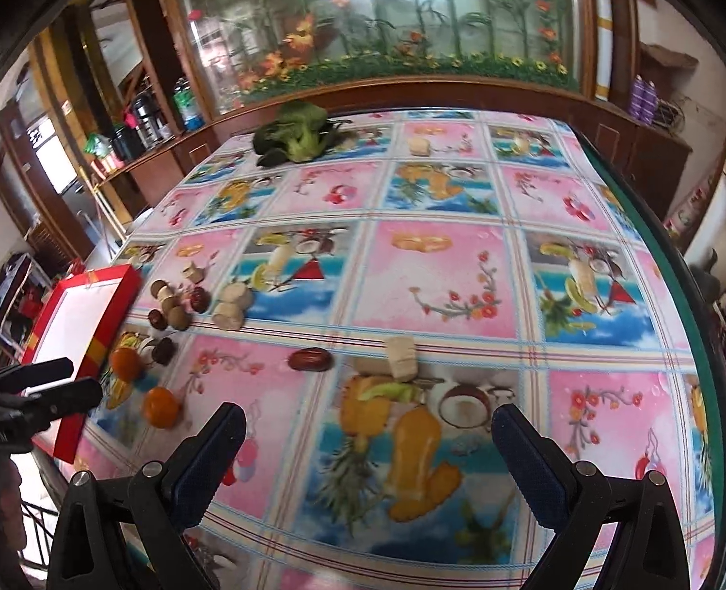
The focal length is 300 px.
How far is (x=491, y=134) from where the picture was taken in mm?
415

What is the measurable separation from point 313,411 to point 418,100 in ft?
4.17

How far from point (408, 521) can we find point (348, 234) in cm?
25.0

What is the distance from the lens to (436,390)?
7.00 inches

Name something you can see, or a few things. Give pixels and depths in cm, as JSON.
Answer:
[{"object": "date", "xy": [310, 359], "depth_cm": 19.5}, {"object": "pale chunk", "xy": [401, 358], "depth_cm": 16.9}]

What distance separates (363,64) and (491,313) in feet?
4.19

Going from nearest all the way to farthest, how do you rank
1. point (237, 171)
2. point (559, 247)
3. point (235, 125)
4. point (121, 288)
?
1. point (559, 247)
2. point (121, 288)
3. point (237, 171)
4. point (235, 125)

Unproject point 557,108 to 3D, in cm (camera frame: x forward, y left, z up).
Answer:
(88.7, -81.9, 82.5)

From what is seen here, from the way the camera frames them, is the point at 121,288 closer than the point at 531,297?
No

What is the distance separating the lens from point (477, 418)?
0.16m

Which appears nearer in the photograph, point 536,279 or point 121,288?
point 536,279

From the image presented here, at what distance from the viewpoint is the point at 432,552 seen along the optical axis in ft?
0.36

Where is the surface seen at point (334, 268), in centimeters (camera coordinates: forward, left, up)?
(26.5, 2.5, 2.3)

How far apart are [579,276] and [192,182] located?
64.4cm

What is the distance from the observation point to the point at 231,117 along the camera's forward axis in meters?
1.17

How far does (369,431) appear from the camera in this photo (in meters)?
0.17

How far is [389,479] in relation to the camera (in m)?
0.14

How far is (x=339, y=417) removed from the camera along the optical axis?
176 millimetres
